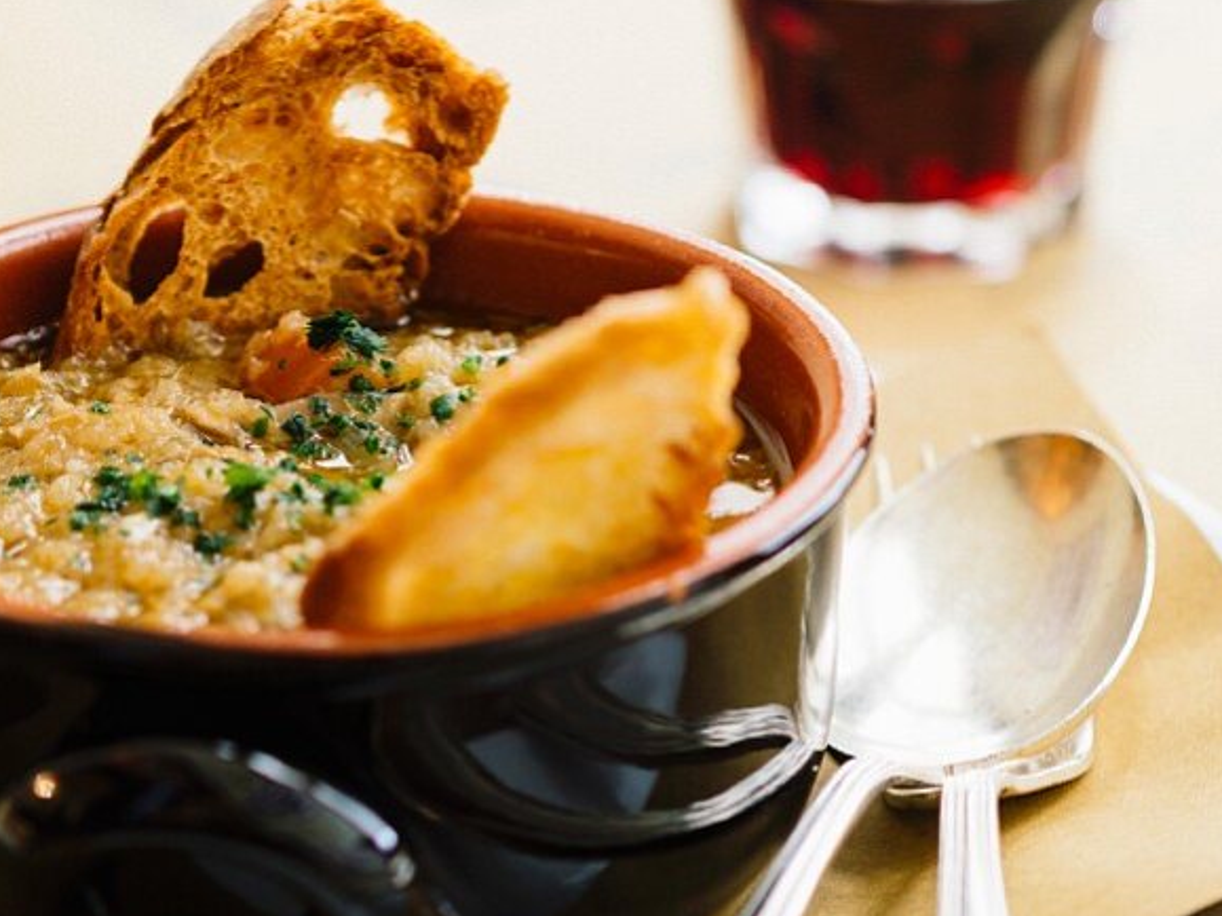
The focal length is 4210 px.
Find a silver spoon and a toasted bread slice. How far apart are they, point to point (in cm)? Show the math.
Silver spoon: pixel (940, 710), depth ≈ 58.5 cm
Toasted bread slice: pixel (285, 182), depth ≈ 60.5 cm
Gap across the image ≈ 11.9 cm
Depth gap = 60.5 - 58.5 = 2.0 cm
Distance = √(gap across the image² + depth gap²) = √(11.9² + 2.0²) = 12.1 cm
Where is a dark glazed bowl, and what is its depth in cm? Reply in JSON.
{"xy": [330, 737], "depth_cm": 50.0}
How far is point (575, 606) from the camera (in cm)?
50.2
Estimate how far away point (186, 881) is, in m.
0.50
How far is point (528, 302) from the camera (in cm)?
61.2
